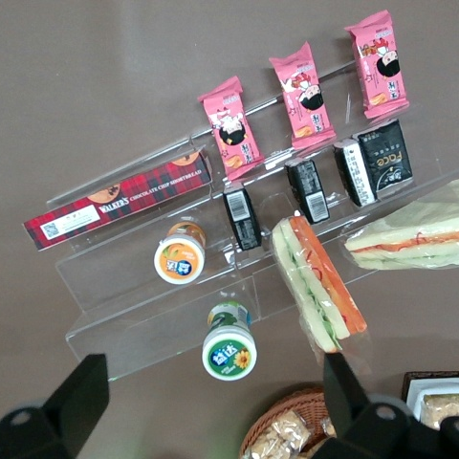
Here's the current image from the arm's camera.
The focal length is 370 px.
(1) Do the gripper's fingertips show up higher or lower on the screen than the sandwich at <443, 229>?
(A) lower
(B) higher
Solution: A
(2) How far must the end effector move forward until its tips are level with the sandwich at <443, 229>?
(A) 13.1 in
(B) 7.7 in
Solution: B
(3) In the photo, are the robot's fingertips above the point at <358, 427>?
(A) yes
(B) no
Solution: A
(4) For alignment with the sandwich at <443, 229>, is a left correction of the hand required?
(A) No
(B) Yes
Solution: A
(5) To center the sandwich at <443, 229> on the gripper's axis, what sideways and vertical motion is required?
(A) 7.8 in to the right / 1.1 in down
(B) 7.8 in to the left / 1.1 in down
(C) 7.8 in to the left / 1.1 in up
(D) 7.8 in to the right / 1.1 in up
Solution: D
